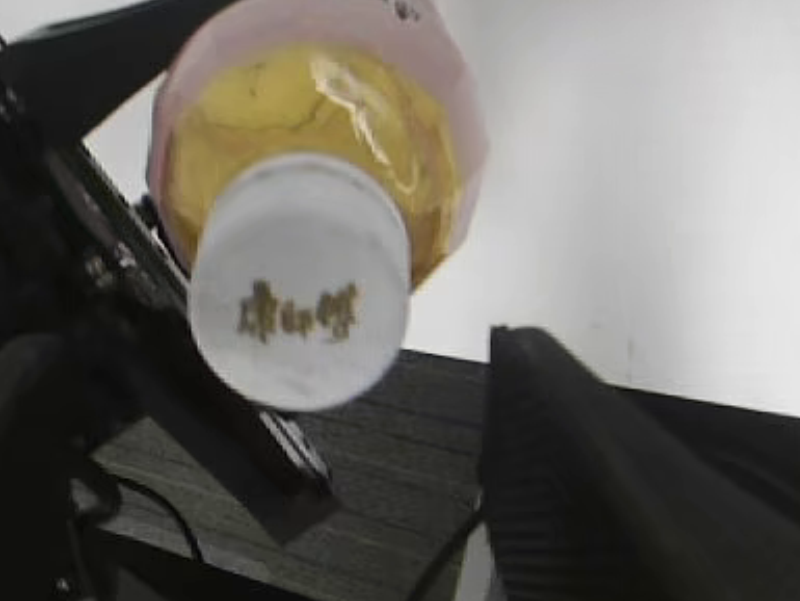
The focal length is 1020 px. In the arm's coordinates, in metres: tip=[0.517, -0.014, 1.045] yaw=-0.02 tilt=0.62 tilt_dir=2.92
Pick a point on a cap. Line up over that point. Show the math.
Cap: pixel (302, 283)
Where the gripper would land: (322, 371)
Offset right in the picture ≈ -0.003 m
Offset up in the picture ≈ 0.011 m
Picture right, in the arm's axes = (cos(yaw), sin(yaw)) = (cos(-0.02), sin(-0.02)) = (1.000, -0.020)
Picture up, in the arm's axes = (-sin(yaw), cos(yaw)) = (0.020, 1.000)
Move = offset right * picture right + offset up * picture up = -0.003 * (1.000, -0.020) + 0.011 * (0.020, 1.000) = (-0.003, 0.011) m
Goal = tip + move = (0.517, -0.014) + (-0.003, 0.011) = (0.514, -0.003) m
Distance to move = sqrt((-0.003)^2 + 0.011^2) = 0.011 m
Lined up to begin with (within 0.02 m)? 0.011 < 0.02, so yes
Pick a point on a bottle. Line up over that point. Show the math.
Bottle: pixel (327, 136)
Where the gripper would land: (322, 371)
Offset right in the picture ≈ -0.014 m
Offset up in the picture ≈ 0.024 m
Picture right, in the arm's axes = (cos(yaw), sin(yaw)) = (cos(-0.02), sin(-0.02)) = (1.000, -0.020)
Picture up, in the arm's axes = (-sin(yaw), cos(yaw)) = (0.020, 1.000)
Move = offset right * picture right + offset up * picture up = -0.014 * (1.000, -0.020) + 0.024 * (0.020, 1.000) = (-0.014, 0.024) m
Goal = tip + move = (0.517, -0.014) + (-0.014, 0.024) = (0.503, 0.010) m
Distance to move = sqrt((-0.014)^2 + 0.024^2) = 0.028 m
Lined up to begin with (within 0.02 m)? 0.028 >= 0.02, so no
